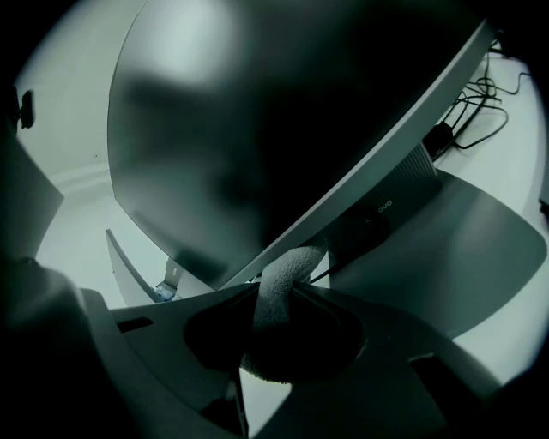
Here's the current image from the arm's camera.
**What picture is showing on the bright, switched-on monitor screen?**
The monitor's screen isn't showing a picture; it looks dark, with only reflections on it.

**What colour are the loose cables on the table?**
Black

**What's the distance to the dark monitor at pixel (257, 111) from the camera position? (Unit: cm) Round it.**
Close to 6 centimeters.

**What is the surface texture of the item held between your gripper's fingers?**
It looks soft and fuzzy, like towelling.

